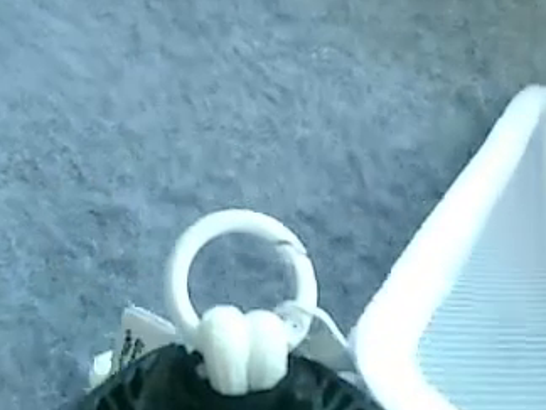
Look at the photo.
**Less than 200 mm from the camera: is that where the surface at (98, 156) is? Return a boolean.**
False

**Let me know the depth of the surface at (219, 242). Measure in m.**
The camera is 0.225 m from the surface at (219, 242).

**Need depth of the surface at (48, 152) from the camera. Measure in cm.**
I'd estimate 23.3 cm.

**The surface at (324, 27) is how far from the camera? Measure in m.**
About 0.299 m.

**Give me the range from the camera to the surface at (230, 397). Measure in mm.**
113 mm, roughly.

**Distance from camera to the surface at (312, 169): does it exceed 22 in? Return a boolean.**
False

